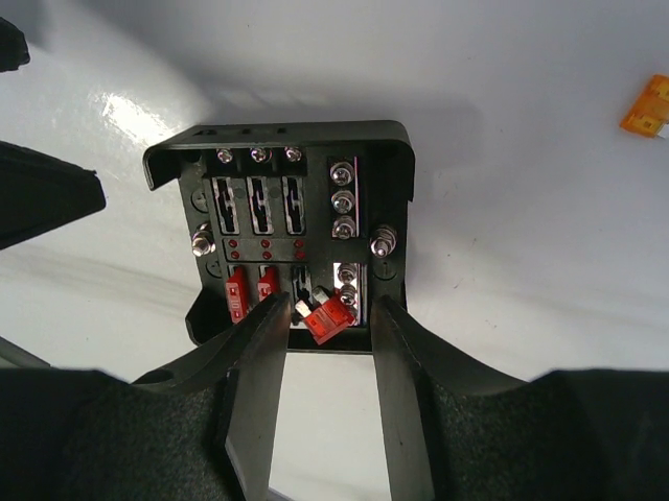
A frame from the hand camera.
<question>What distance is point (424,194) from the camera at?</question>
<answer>~17 centimetres</answer>
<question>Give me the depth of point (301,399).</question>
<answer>~24 centimetres</answer>
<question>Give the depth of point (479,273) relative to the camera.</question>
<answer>~19 centimetres</answer>
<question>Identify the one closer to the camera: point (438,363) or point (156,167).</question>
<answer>Point (438,363)</answer>
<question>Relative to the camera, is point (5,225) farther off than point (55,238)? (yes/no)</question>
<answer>No</answer>
